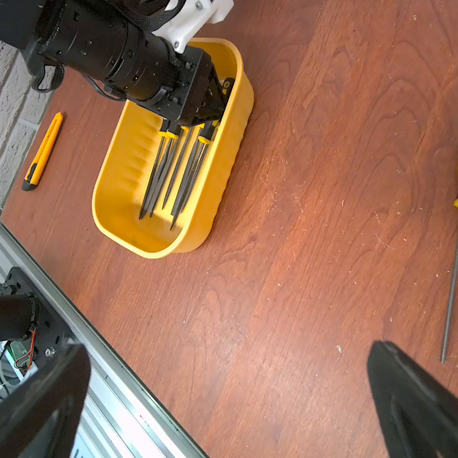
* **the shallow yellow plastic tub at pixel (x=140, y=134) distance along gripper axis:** 34.3 centimetres.
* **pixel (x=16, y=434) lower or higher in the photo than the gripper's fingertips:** Lower.
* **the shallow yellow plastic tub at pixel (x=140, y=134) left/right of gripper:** Left.
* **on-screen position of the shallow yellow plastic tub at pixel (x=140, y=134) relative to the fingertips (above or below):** Above.
